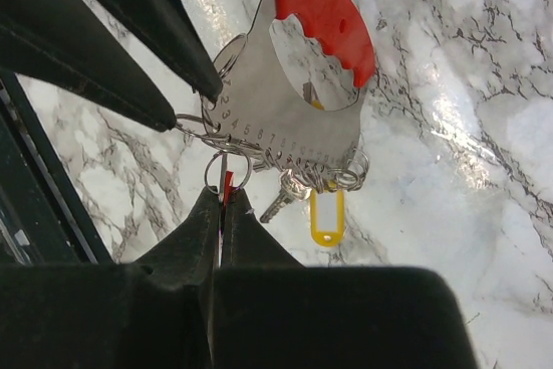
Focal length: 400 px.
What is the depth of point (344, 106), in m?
0.253
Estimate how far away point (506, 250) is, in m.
0.244
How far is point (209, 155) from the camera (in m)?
0.292
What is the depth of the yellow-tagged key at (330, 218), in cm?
27.5
